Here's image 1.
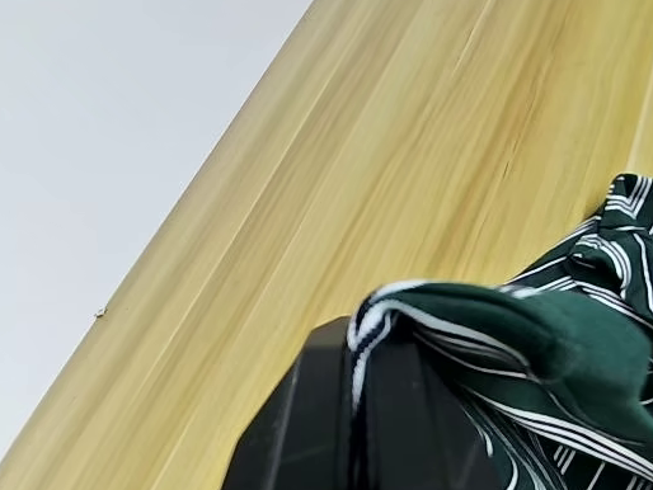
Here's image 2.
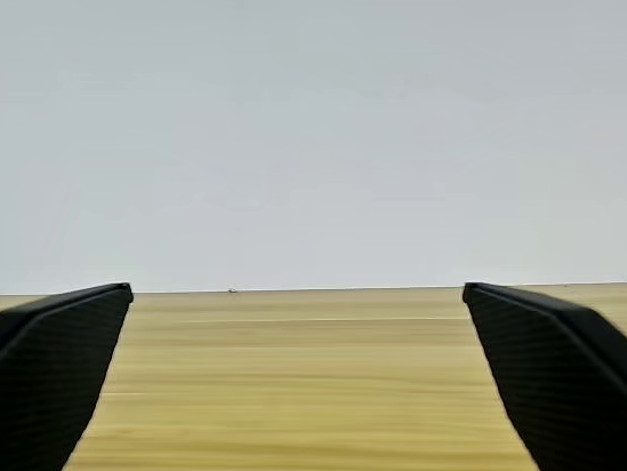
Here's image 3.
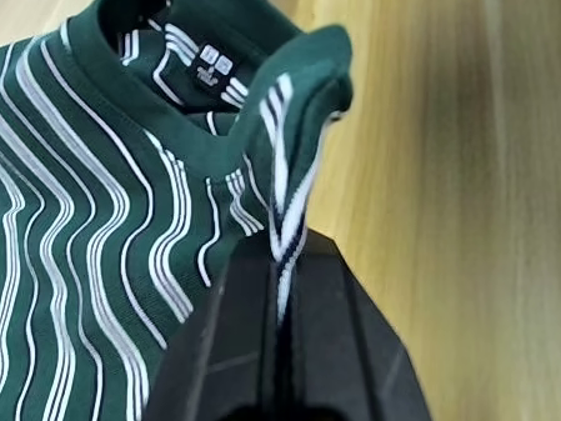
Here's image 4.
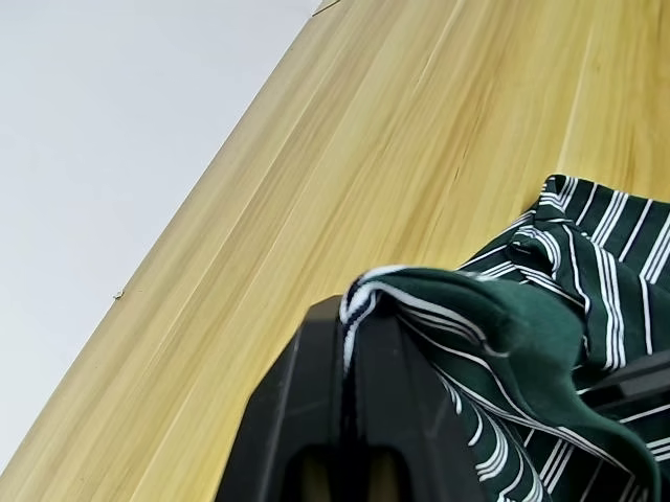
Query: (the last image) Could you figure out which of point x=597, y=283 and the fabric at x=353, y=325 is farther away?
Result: point x=597, y=283
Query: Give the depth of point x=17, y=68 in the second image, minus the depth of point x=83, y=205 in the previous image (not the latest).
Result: 509 millimeters
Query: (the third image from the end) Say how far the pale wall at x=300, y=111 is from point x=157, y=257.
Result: 413 millimeters
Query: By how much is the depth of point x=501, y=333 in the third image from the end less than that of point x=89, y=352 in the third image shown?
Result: 49 millimeters
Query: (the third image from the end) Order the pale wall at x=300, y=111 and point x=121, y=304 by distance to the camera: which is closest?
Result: point x=121, y=304
